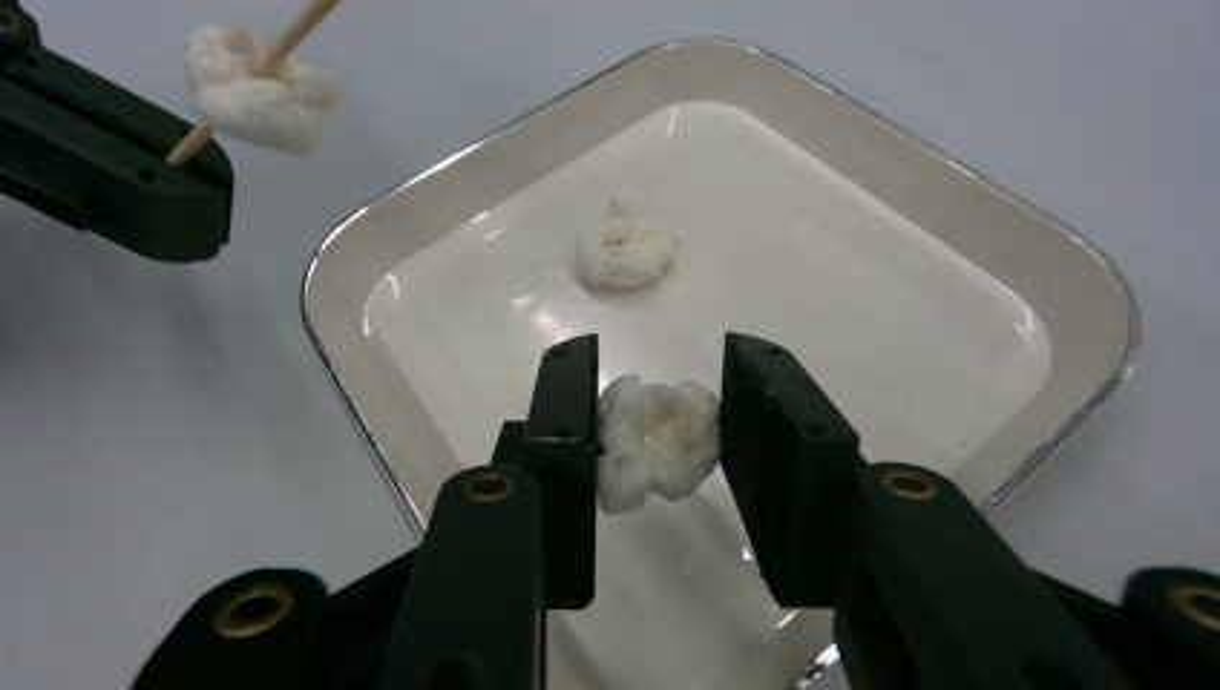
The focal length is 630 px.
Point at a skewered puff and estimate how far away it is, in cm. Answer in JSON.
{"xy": [260, 87], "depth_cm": 11.1}
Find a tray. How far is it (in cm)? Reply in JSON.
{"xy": [329, 294], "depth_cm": 16.2}
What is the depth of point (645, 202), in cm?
18.0
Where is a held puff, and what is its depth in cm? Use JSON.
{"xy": [654, 438], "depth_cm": 9.3}
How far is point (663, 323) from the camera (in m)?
0.16
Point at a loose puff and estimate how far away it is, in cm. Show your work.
Pixel: (622, 251)
Edge pixels: (586, 232), (659, 278)
Span in the image = √((659 − 586)² + (278 − 232)²) = 86 px
Actual span ≈ 2.2 cm
Depth = focal length × actual span / span in the image = 630 × 2.2 / 86 = 16.1 cm
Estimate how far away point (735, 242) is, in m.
0.17
